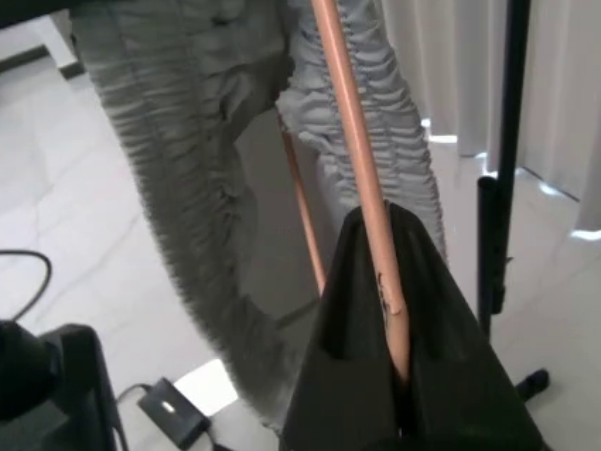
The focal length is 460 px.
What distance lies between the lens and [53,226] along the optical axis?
1.991 meters

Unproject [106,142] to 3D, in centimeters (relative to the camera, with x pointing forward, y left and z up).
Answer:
(241.8, 98.0, 42.6)

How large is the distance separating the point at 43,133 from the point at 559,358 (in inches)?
108.16

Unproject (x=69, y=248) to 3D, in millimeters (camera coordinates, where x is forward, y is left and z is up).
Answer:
(1859, 894, -88)

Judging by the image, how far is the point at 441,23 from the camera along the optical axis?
1.394 meters

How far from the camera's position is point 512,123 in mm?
492

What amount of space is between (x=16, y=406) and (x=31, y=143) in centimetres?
252.9

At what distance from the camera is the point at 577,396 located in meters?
1.000

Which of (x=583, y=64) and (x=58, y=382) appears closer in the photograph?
(x=58, y=382)

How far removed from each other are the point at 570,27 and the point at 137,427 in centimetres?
152.1

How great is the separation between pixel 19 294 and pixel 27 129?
4.574 feet

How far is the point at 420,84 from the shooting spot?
5.430 ft

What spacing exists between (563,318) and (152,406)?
3.625ft

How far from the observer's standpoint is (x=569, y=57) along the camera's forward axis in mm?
1121

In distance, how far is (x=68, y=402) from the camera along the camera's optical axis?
18.88 inches

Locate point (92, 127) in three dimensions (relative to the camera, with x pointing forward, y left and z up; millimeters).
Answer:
(2572, 1118, 529)

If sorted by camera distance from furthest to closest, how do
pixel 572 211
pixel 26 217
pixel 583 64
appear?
pixel 26 217
pixel 572 211
pixel 583 64

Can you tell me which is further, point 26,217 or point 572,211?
point 26,217

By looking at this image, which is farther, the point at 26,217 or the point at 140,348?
the point at 26,217

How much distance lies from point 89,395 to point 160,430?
833 millimetres

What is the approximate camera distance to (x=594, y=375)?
40.15 inches

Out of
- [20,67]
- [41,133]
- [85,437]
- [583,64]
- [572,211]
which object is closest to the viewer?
[85,437]

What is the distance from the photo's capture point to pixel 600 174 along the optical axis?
1152 millimetres
